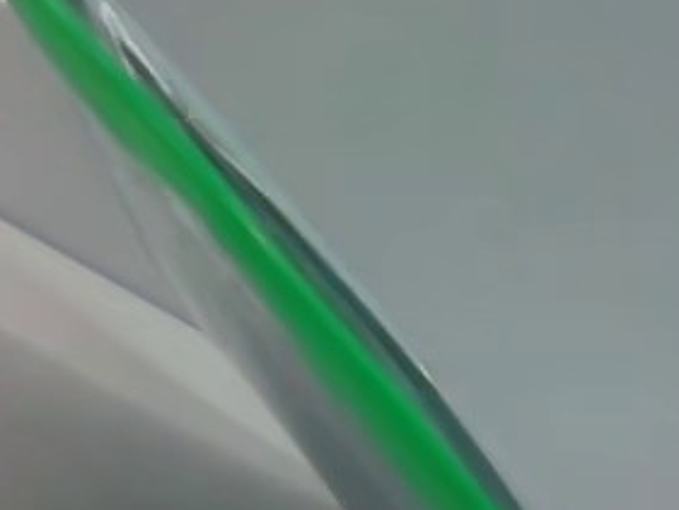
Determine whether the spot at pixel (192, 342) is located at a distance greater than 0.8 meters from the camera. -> no
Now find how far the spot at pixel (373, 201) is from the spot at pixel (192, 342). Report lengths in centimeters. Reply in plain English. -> The distance from the spot at pixel (192, 342) to the spot at pixel (373, 201) is 10 centimeters.
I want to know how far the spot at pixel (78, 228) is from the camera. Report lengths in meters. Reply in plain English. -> The depth of the spot at pixel (78, 228) is 0.54 meters.
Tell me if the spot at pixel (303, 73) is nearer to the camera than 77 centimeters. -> yes
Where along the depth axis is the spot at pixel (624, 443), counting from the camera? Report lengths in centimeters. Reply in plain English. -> From the viewpoint of this photo, the spot at pixel (624, 443) is 44 centimeters away.
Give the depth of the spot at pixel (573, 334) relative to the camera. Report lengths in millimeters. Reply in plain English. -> The spot at pixel (573, 334) appears at a camera distance of 441 millimeters.
